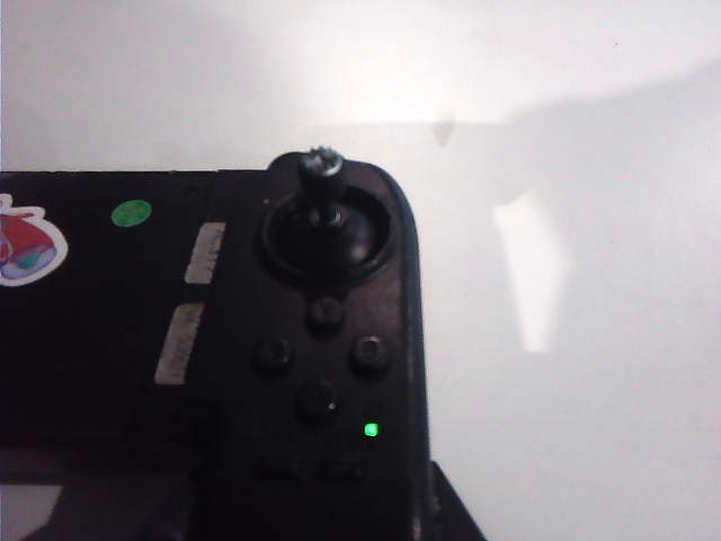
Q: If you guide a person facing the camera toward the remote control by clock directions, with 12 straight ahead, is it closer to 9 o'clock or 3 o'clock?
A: 3 o'clock
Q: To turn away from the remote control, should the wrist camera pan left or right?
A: right
